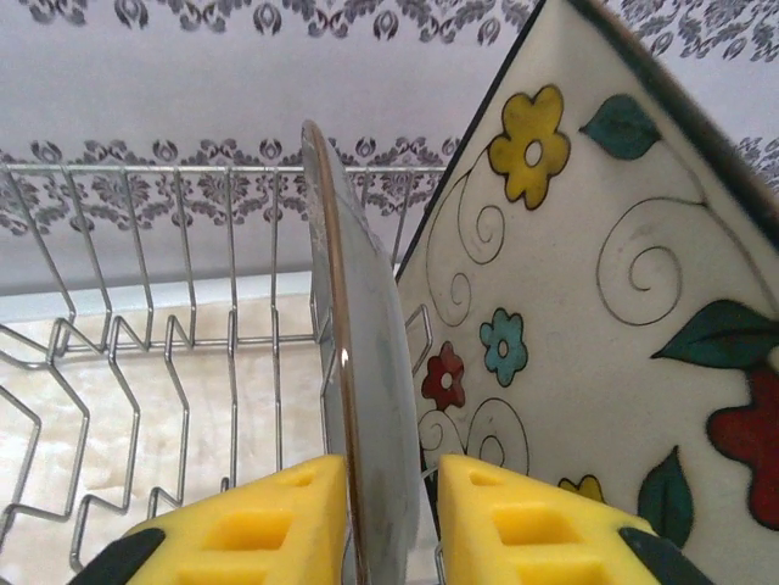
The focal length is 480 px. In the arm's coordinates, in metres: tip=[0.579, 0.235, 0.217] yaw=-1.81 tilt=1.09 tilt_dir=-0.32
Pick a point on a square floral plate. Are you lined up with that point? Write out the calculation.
Square floral plate: at (609, 304)
Where the gripper would land if lowered straight down: (337, 583)
Error right in the image ≈ 0.080 m
Error up in the image ≈ 0.068 m
Image right, in the arm's axes = (cos(yaw), sin(yaw)) = (cos(-1.81), sin(-1.81)) = (-0.237, -0.972)
Image up, in the arm's axes = (-sin(yaw), cos(yaw)) = (0.972, -0.237)
Move = error right × image right + error up × image up = 0.080 × (-0.237, -0.972) + 0.068 × (0.972, -0.237) = (0.047, -0.094) m
Goal = tip + move = (0.579, 0.235) + (0.047, -0.094) = (0.626, 0.141) m
Length of the move = √(0.047² + (-0.094)²) = 0.105 m
Lined up (within 0.02 m)? 0.105 ≥ 0.02, so no
